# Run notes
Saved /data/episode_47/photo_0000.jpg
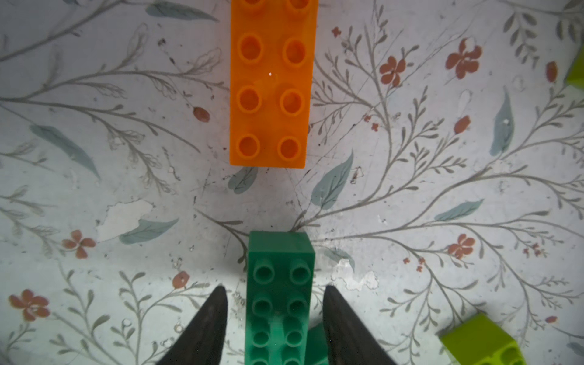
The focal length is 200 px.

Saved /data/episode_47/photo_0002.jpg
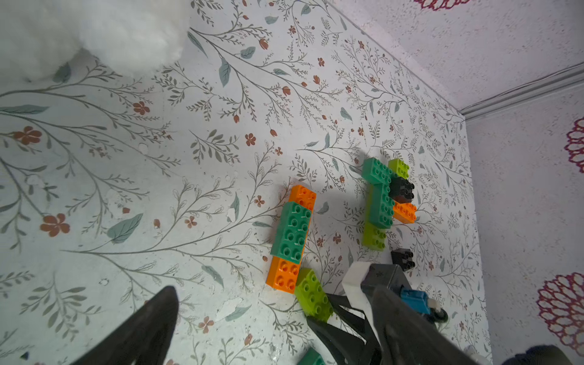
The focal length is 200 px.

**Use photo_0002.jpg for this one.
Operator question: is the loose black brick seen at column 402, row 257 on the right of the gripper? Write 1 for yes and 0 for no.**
1

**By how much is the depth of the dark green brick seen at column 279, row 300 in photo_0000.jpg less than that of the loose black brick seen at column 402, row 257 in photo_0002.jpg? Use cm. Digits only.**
28.0

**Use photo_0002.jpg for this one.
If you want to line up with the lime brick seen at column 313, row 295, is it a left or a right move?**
right

